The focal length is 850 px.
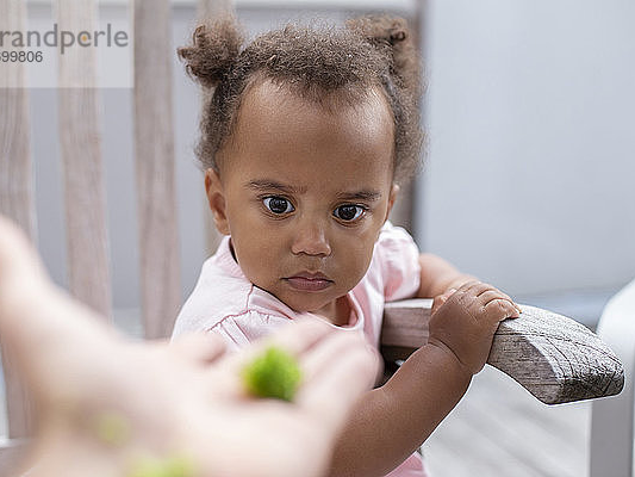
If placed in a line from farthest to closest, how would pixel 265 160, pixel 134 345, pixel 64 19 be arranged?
pixel 64 19
pixel 265 160
pixel 134 345

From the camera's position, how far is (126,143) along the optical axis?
2.19 m

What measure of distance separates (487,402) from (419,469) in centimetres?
121

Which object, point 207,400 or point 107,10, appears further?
point 107,10

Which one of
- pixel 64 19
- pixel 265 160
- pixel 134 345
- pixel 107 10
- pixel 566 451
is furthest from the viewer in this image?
pixel 107 10

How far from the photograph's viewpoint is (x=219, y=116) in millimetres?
819

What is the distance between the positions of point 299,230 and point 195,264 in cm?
165

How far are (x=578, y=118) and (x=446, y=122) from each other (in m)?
0.42

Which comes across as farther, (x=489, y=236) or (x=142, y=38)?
(x=489, y=236)

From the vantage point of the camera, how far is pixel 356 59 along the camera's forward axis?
2.57 feet

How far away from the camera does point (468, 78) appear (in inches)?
90.1

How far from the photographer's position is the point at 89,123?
1.07 metres

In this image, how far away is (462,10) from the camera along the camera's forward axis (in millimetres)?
2247

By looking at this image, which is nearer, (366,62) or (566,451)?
(366,62)

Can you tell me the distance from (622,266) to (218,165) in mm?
2021

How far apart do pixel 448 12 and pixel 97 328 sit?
2050 mm

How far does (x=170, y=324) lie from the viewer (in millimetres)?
1146

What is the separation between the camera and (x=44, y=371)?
0.31 meters

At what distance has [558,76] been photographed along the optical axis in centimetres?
238

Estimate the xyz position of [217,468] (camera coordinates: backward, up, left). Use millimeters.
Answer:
(-319, -86, 37)

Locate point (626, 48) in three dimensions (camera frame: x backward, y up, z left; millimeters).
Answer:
(-2443, 544, -884)

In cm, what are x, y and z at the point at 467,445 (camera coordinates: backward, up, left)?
(-181, -44, -32)

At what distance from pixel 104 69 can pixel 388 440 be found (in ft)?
2.35
